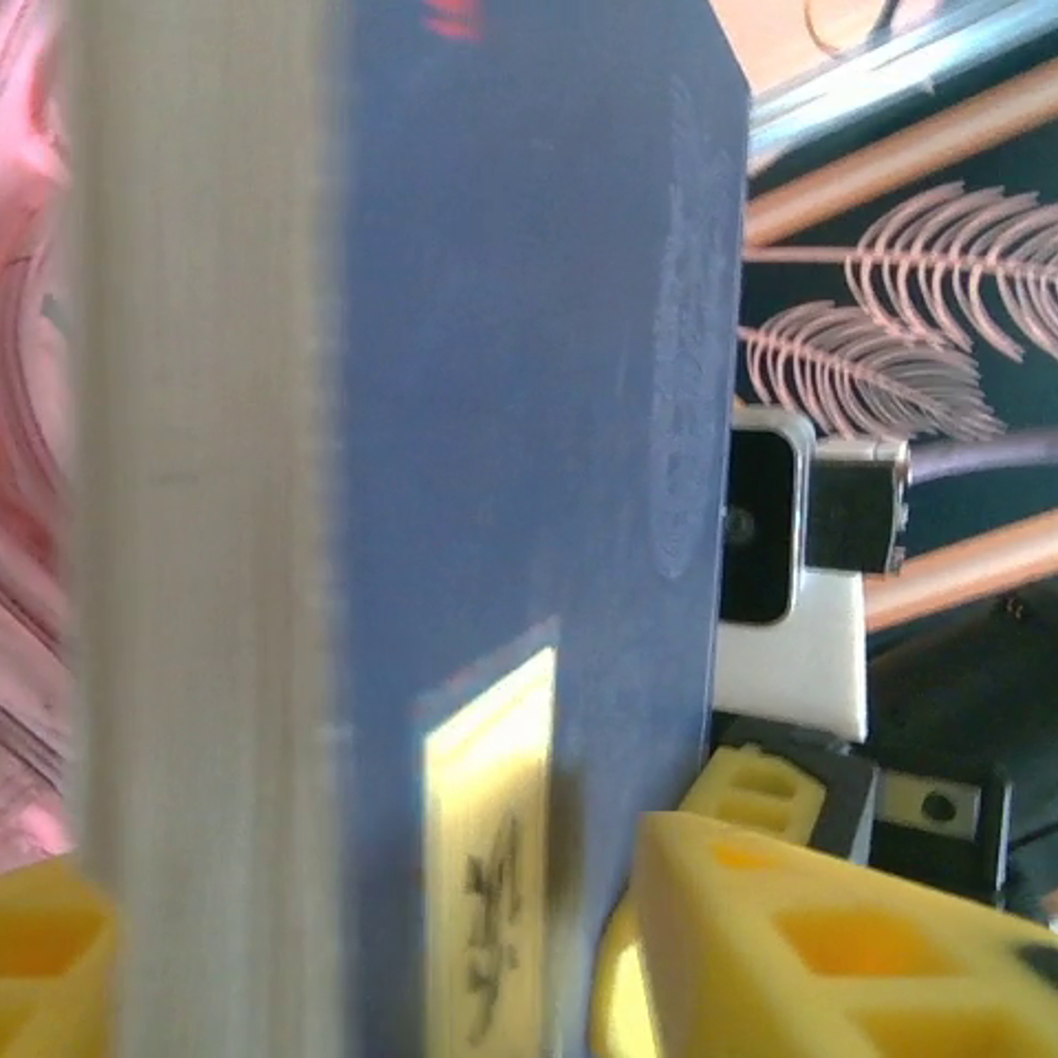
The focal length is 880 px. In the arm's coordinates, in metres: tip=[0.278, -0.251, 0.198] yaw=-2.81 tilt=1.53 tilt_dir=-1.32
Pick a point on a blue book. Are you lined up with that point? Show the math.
Blue book: pixel (521, 441)
Spot straight below the gripper: (440, 851)
Offset right in the image ~ -0.039 m, ignoring height (the point only appears right of the landing spot because of the viewpoint)
Offset up in the image ~ 0.006 m
Image right, in the arm's axes = (cos(yaw), sin(yaw)) = (cos(-2.81), sin(-2.81)) = (-0.946, -0.326)
Image up, in the arm's axes = (-sin(yaw), cos(yaw)) = (0.326, -0.946)
Move = offset right * image right + offset up * image up = -0.039 * (-0.946, -0.326) + 0.006 * (0.326, -0.946) = (0.039, 0.007) m
Target = tip + move = (0.278, -0.251) + (0.039, 0.007) = (0.317, -0.244) m
Distance to move = sqrt(0.039**2 + 0.007**2) = 0.040 m
Lined up (within 0.02 m)? 0.040 >= 0.02, so no
